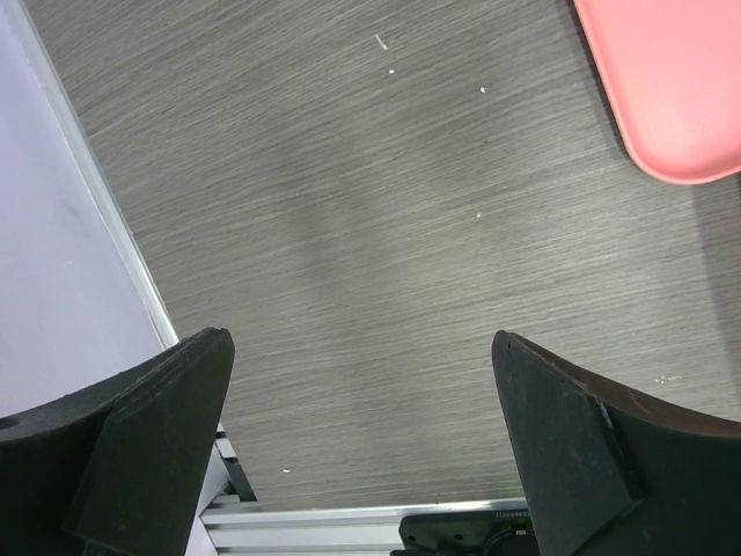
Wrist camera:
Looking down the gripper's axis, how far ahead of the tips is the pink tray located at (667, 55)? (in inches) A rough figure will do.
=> Approx. 6 inches.
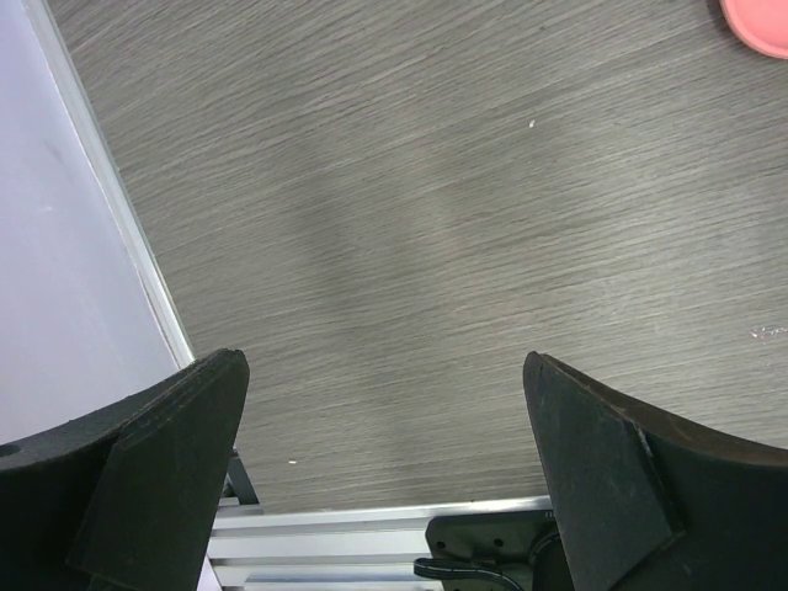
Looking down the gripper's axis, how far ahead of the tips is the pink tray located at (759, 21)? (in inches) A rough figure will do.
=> Approx. 5 inches.
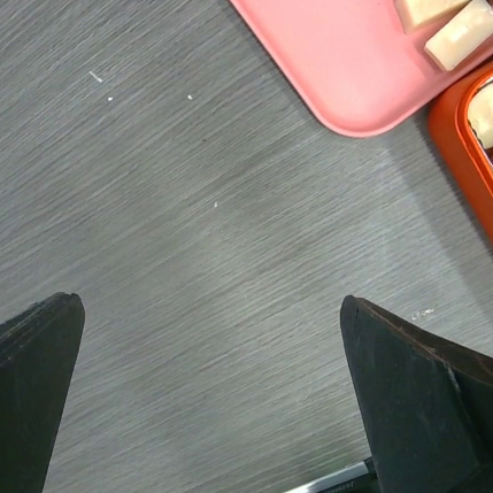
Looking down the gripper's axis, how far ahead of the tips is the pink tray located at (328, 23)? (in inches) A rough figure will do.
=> Approx. 8 inches.
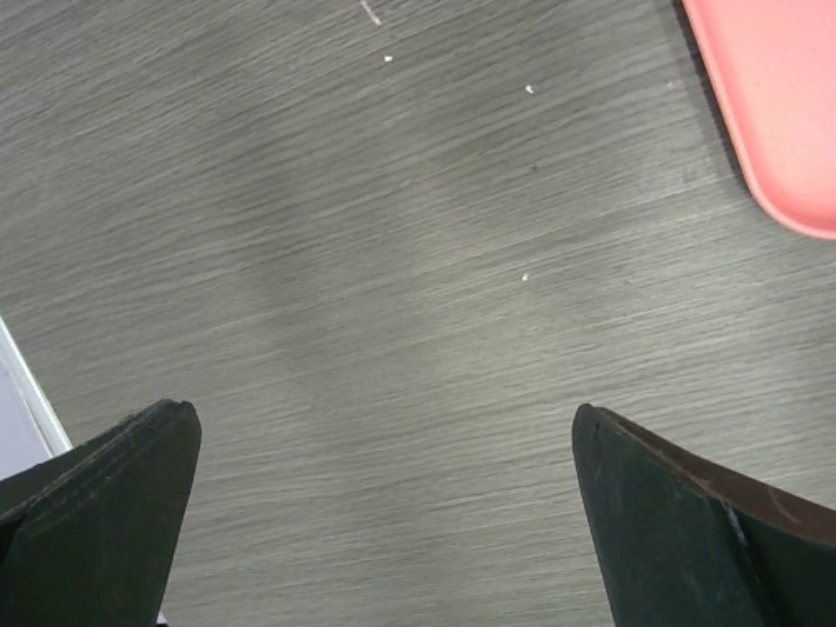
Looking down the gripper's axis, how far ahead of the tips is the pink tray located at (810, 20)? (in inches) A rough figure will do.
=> Approx. 5 inches.
